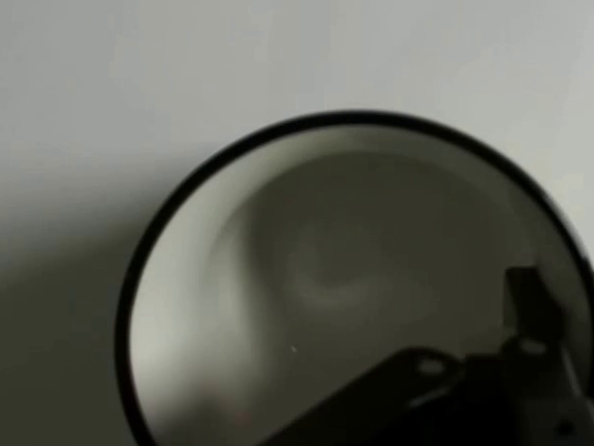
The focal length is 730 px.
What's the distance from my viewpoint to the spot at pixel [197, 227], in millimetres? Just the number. 179
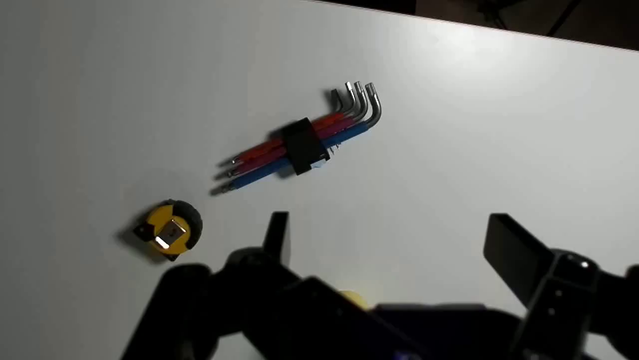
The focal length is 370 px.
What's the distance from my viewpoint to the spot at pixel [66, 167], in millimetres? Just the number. 455
